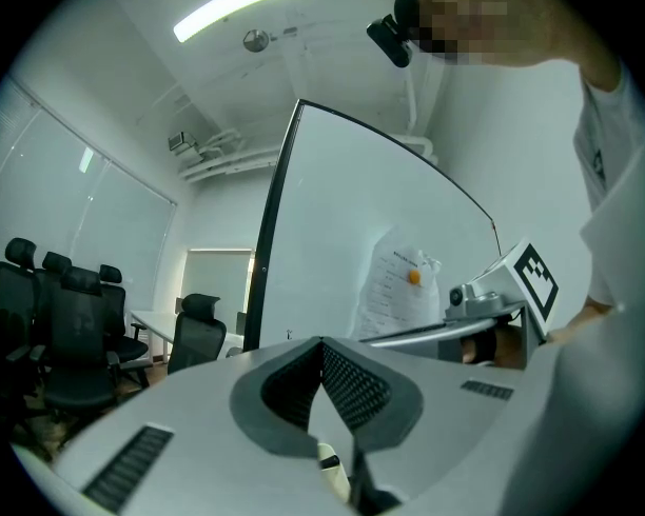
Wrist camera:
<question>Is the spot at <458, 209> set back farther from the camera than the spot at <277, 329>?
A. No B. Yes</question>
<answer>B. Yes</answer>
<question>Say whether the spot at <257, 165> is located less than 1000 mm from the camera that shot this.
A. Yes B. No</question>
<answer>B. No</answer>
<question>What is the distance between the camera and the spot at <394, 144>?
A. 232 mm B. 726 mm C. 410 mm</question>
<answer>C. 410 mm</answer>
